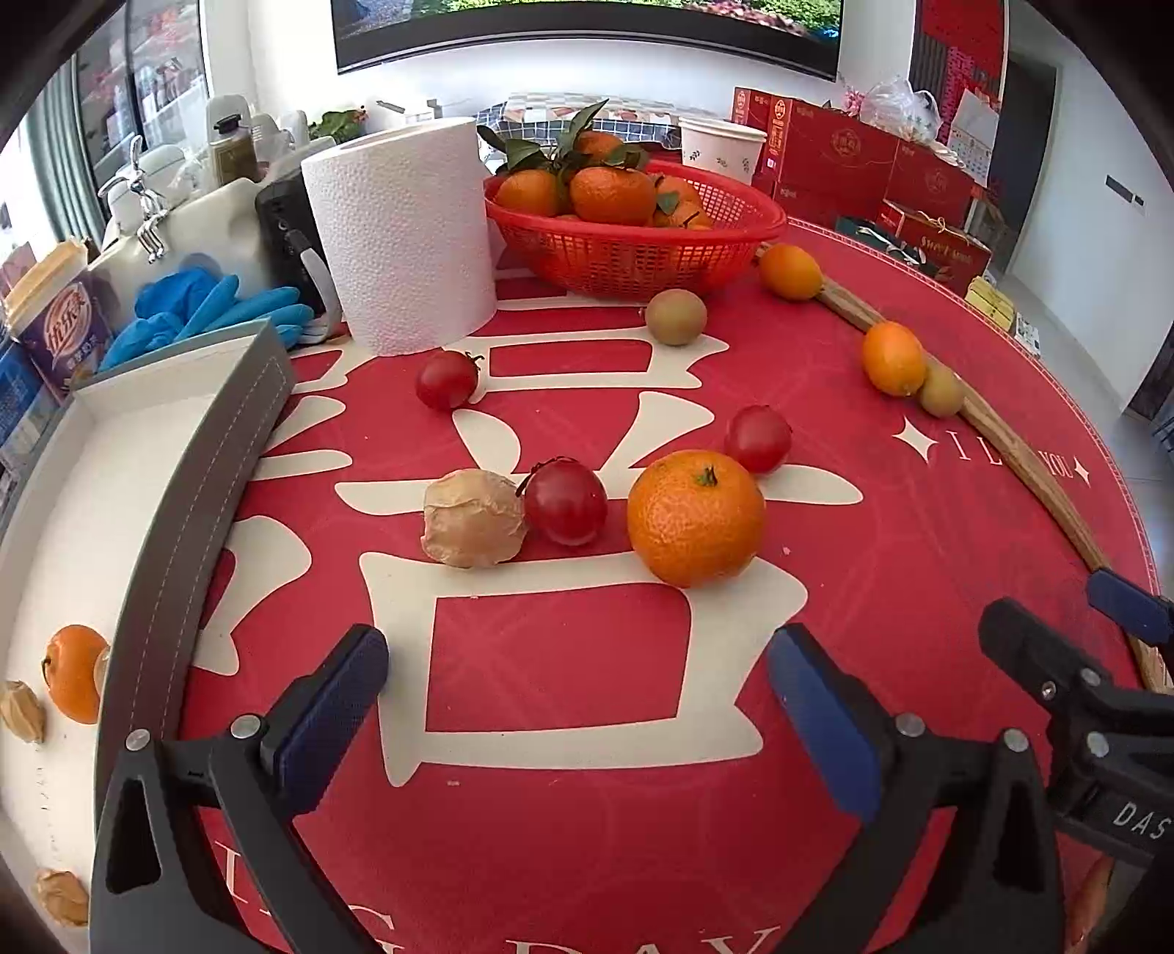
**Question:** Would the test x < width / 2 evaluate to true for the white paper towel roll @ (400, 232)?
**Answer:** yes

**Question:** Moving a pointer leftward across the image, is the large orange mandarin @ (695, 518) reached after the papery tan husked fruit @ (474, 518)?
**Answer:** no

**Question:** Reading the image from its top edge downward, does the white paper towel roll @ (400, 232) come after the papery tan husked fruit @ (474, 518)?
**Answer:** no

**Question:** Scanning the image from right to left, is the large orange mandarin @ (695, 518) passed before the white paper towel roll @ (400, 232)?
**Answer:** yes

